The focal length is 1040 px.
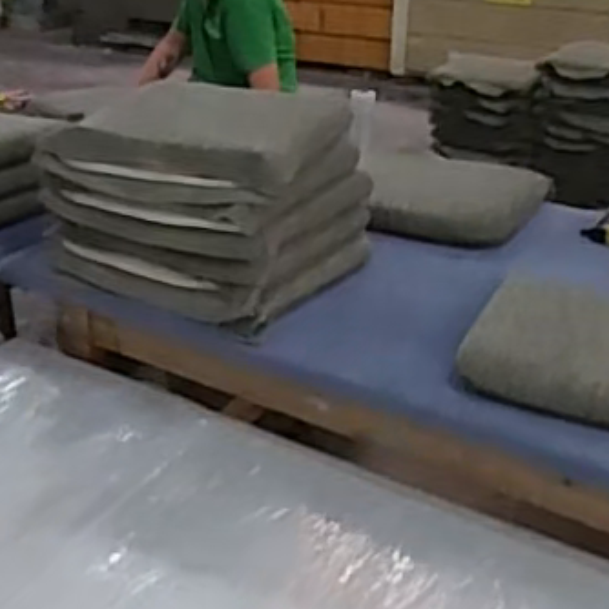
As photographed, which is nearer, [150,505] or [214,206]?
[150,505]

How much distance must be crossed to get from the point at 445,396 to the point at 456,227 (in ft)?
2.20

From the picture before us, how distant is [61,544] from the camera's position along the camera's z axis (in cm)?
145.3

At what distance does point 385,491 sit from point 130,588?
16.05 inches

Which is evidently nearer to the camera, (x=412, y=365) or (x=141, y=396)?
(x=412, y=365)

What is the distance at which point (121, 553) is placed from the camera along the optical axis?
1.44 meters

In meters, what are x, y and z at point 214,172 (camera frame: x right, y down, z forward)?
(-0.145, -0.213, 1.671)

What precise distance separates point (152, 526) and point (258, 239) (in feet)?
1.53

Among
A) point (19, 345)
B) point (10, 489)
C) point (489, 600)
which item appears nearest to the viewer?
point (489, 600)

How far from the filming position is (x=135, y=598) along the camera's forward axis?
138.9 centimetres

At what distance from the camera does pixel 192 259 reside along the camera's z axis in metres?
1.76

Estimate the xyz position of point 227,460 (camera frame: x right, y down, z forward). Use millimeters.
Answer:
(-122, 238, 1641)

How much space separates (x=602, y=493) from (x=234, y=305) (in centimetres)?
61.0

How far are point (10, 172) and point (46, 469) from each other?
677 millimetres

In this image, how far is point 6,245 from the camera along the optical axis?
80.76 inches

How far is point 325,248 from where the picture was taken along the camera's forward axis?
1.85m

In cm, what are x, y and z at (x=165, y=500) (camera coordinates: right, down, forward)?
(-20.5, 28.4, 154.7)

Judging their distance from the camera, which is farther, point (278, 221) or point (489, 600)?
point (278, 221)

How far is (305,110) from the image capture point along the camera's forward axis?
6.143ft

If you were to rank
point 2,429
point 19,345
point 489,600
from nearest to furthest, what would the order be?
1. point 489,600
2. point 2,429
3. point 19,345

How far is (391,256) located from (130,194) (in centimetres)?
57.3

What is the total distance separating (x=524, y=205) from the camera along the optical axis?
2.32m

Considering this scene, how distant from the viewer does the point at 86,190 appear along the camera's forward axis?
1.78 meters
